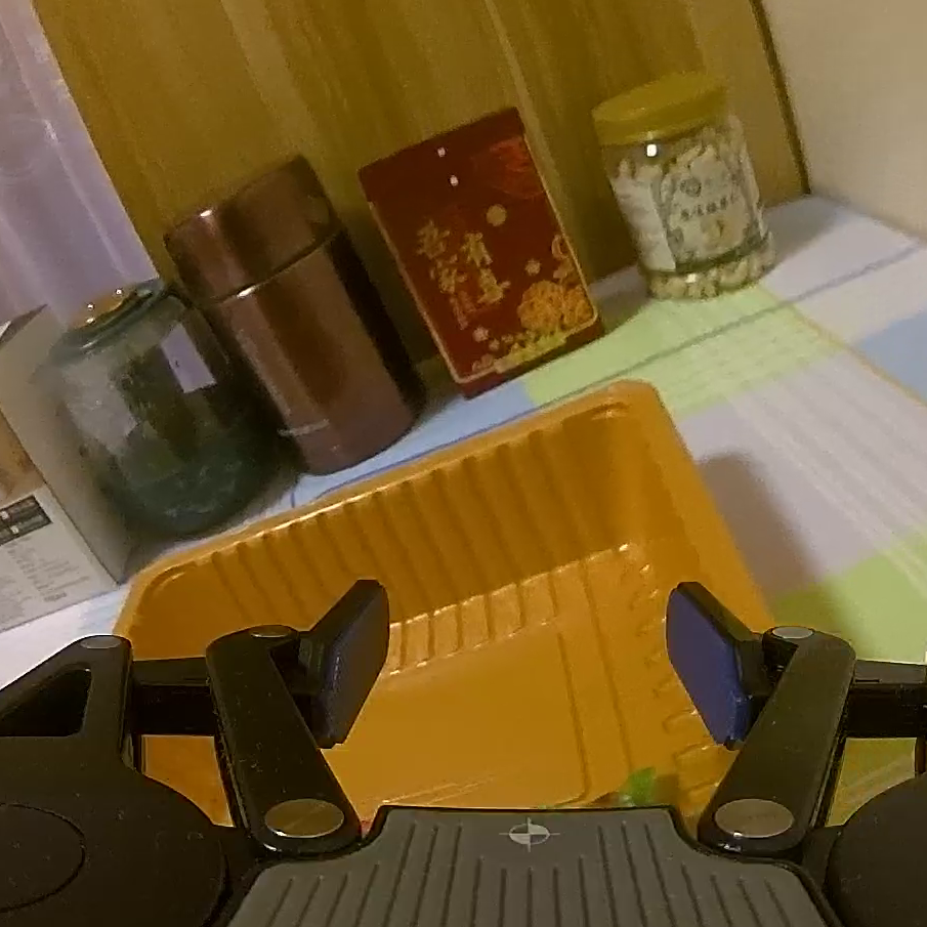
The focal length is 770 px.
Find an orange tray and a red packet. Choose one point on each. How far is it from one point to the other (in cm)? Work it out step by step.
Orange tray: at (527, 553), depth ≈ 34.1 cm
Red packet: at (469, 224), depth ≈ 46.1 cm
Difference in the image plane ≈ 18.2 cm
Depth difference = 46.1 - 34.1 = 12.0 cm
Total distance = √(difference in the image plane² + depth difference²) = √(18.2² + 12.0²) = 21.8 cm
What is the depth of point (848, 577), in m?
0.277
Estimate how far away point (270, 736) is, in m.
0.070
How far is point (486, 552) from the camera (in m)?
0.341
